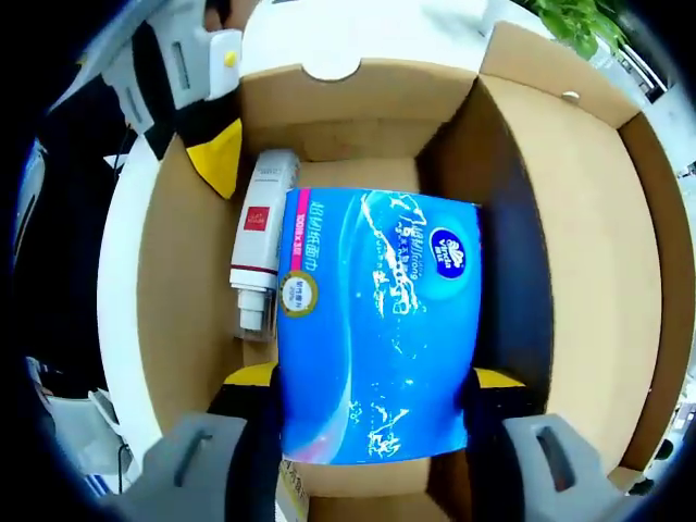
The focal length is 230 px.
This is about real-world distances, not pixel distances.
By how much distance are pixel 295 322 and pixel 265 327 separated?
0.165ft

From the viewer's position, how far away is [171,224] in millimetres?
78

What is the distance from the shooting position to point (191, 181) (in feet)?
0.29

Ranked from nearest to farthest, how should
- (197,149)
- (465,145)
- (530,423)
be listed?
(530,423) < (197,149) < (465,145)

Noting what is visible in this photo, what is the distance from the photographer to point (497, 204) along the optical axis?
93 millimetres

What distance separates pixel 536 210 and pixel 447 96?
0.08 metres

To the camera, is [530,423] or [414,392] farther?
[414,392]

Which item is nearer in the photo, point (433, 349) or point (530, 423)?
point (530, 423)

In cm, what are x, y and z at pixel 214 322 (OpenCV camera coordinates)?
(-8.7, 3.3, 11.3)

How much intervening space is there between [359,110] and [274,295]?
118mm

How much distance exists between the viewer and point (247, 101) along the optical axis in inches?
3.53

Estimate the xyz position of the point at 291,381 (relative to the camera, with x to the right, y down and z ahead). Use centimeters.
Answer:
(-3.0, 4.9, 8.5)

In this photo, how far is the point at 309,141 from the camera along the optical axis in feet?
0.44

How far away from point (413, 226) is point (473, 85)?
9.2 cm

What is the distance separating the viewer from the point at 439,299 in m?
0.10

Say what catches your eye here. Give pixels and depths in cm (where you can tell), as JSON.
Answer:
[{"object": "blue soft tissue pack", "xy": [375, 315], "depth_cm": 9.0}, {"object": "red label", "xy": [257, 218], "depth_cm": 12.4}, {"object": "open cardboard shoe box", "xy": [179, 315], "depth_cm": 8.3}, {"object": "green plant", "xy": [576, 22]}]

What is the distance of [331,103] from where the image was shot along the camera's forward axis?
0.337 ft

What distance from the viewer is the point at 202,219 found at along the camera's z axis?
0.10 meters
